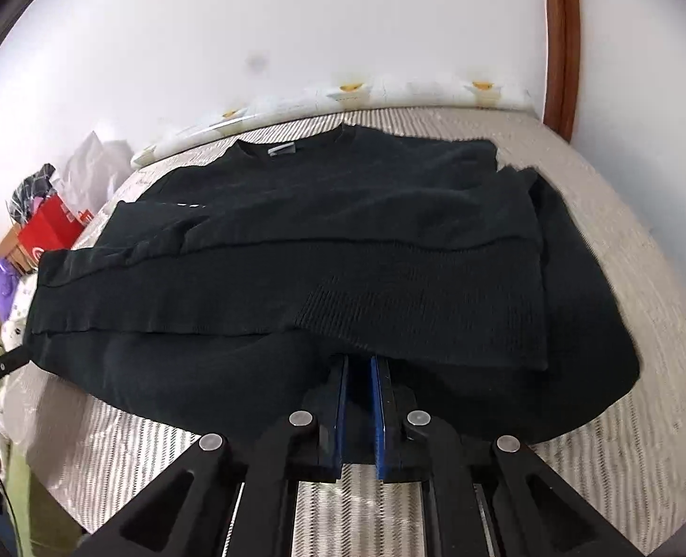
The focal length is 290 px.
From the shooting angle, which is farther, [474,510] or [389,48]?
[389,48]

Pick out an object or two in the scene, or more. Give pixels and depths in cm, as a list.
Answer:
- neck label (281, 148): 33.7 cm

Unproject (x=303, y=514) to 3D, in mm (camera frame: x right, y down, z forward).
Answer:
(-19, 101, 93)

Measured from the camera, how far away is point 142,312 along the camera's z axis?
15.2 cm

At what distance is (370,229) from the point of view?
126 mm

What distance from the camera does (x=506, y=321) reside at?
0.283 ft

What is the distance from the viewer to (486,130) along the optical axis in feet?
1.07

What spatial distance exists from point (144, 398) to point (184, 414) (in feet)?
0.11

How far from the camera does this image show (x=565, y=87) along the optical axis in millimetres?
333

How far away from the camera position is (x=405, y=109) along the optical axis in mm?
420

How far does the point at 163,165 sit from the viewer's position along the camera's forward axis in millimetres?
492

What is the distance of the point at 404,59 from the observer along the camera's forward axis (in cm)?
39.6

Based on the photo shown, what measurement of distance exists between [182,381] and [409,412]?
0.380 feet

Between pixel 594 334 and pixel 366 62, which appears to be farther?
pixel 366 62

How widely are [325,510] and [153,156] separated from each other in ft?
2.31

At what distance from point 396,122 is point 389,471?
42.5 centimetres

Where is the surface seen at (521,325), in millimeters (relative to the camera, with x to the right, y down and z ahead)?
(60, 16, 84)

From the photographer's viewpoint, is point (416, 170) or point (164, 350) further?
point (416, 170)
